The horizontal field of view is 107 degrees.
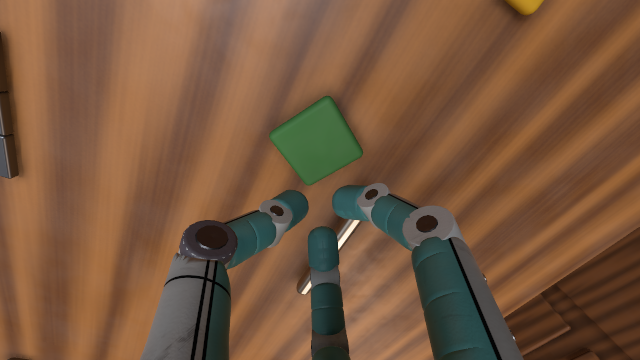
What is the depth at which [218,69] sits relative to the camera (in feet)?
0.54

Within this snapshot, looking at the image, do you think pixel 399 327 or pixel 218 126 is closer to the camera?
pixel 218 126

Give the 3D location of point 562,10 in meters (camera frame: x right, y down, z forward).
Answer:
(0.158, -0.110, 0.155)

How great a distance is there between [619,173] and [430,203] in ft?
0.57

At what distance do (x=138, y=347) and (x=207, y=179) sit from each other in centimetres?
31.9

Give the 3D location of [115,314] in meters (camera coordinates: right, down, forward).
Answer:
(-0.257, 0.169, 0.300)

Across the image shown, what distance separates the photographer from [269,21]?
5.98 inches

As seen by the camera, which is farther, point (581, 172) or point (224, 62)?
point (581, 172)

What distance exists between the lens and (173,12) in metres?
0.15

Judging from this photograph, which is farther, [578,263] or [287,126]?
[578,263]

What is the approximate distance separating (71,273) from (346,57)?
35.7cm

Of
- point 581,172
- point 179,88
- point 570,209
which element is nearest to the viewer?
point 179,88

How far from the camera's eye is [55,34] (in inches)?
5.94

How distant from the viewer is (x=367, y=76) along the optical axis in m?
0.17

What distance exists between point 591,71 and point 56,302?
57.0 centimetres

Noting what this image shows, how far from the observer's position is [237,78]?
0.551 feet

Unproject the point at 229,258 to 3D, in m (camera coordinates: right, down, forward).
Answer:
(-0.026, 0.022, 0.068)

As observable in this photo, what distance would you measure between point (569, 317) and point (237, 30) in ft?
4.61

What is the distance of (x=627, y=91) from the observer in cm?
18.3

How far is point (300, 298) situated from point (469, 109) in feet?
0.89

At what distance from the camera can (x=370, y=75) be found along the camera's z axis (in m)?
0.17

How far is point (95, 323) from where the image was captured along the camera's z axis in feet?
1.01

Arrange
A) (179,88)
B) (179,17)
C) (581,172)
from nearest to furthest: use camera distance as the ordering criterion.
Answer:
(179,17)
(179,88)
(581,172)
